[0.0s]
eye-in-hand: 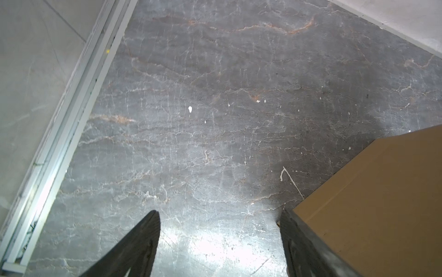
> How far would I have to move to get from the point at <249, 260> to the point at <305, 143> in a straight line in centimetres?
22.5
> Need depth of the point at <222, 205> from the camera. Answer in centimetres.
26.9
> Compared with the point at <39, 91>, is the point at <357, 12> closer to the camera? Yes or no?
no
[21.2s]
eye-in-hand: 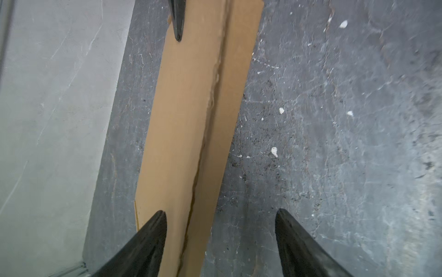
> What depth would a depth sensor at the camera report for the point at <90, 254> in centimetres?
46.9
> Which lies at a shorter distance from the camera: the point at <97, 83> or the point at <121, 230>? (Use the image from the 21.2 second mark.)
point at <121, 230>
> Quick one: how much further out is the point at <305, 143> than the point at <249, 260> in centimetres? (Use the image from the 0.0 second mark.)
4.0
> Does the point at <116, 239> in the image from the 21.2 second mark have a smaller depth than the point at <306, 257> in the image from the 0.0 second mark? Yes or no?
no
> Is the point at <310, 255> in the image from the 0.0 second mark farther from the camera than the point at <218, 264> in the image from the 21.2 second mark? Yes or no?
no
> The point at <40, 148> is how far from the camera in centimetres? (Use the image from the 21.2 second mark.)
40.8
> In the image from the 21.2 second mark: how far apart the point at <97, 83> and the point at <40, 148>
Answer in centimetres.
21.5
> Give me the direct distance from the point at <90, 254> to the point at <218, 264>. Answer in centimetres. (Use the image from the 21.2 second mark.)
48.0
